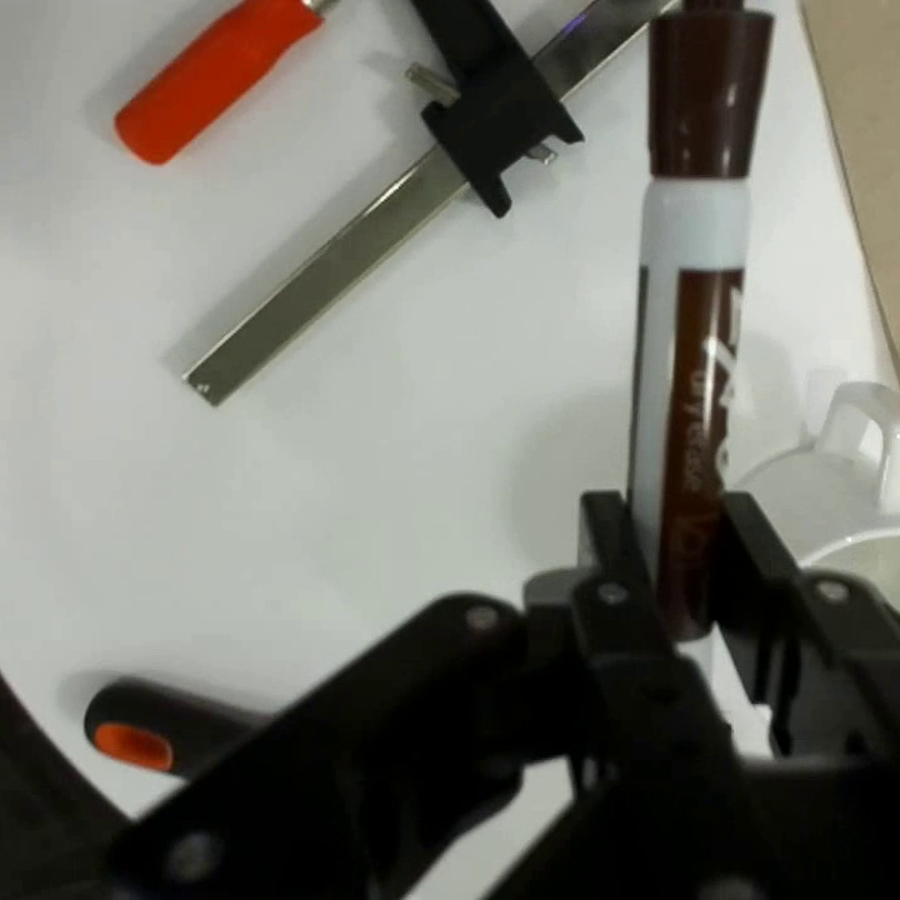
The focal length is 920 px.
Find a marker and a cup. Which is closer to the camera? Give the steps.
Marker: pixel (710, 41), depth ≈ 12.7 cm
Cup: pixel (838, 495), depth ≈ 31.3 cm
Compare the depths: 12.7 < 31.3
Closer to the camera: marker
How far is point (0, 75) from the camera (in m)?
0.315
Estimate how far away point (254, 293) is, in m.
0.342
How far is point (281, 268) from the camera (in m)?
0.338
